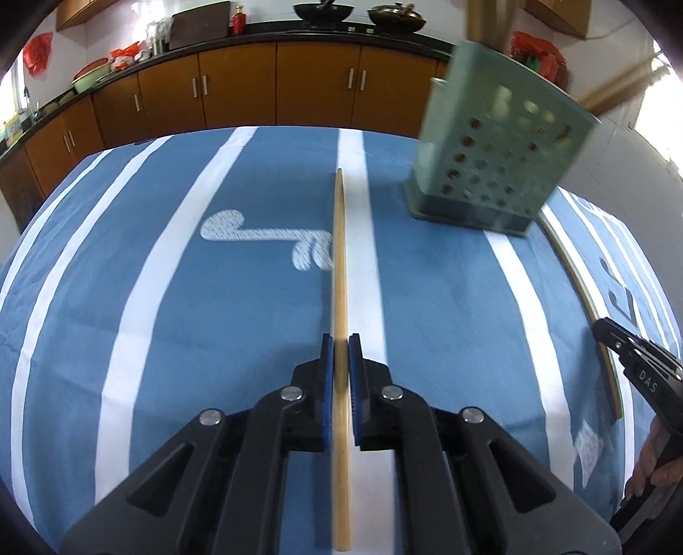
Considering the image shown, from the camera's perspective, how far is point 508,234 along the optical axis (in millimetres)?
209

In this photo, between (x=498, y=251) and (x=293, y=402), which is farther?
(x=498, y=251)

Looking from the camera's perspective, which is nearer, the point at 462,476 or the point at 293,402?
the point at 462,476

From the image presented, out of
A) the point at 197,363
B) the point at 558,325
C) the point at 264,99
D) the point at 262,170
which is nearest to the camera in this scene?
the point at 197,363

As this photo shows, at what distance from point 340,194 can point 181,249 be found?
0.421 feet

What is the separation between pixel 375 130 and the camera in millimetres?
1210

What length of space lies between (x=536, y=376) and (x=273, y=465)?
0.165 meters

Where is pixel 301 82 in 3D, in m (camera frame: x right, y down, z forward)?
(-0.182, -0.916, 0.963)

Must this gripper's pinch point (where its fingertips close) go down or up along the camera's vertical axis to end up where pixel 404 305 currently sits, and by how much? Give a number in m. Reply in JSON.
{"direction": "up", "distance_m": 0.019}

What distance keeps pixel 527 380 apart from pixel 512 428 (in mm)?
34

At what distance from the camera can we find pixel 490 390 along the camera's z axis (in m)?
0.121

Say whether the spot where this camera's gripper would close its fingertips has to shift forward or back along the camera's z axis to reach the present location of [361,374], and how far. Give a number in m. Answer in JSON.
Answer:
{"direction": "back", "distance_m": 0.044}

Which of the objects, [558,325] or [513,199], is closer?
[558,325]

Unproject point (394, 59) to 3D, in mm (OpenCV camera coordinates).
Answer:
(248, -1014, 883)

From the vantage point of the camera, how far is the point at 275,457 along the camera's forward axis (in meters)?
0.049

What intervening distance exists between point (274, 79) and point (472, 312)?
50.88 inches

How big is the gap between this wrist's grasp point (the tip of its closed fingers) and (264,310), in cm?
4.6

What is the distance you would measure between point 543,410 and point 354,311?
14.0cm

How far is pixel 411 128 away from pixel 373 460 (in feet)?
4.749

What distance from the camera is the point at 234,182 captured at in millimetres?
208

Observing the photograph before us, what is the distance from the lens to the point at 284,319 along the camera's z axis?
0.452 ft

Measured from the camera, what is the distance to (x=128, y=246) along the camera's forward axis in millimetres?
155

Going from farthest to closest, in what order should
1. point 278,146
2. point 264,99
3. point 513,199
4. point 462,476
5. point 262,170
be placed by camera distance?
point 264,99
point 278,146
point 262,170
point 513,199
point 462,476

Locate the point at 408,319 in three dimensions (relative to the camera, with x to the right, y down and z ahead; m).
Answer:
(0.039, 0.023, 0.145)

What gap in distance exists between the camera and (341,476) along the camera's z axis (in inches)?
3.52

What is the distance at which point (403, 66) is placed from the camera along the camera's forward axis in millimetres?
907

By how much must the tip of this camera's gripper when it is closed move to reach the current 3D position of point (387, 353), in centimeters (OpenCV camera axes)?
(2.5, 0.4, 0.1)
